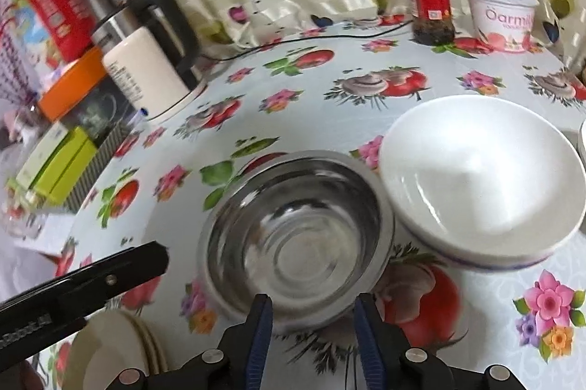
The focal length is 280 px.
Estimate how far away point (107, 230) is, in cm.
32.2
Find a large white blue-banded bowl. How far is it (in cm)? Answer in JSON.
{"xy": [482, 183], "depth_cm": 15.0}
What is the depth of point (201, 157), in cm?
32.1
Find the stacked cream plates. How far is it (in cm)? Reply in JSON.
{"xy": [103, 357], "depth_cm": 18.9}
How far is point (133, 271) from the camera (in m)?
0.121
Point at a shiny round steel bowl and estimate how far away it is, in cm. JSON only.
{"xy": [297, 233], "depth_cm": 20.2}
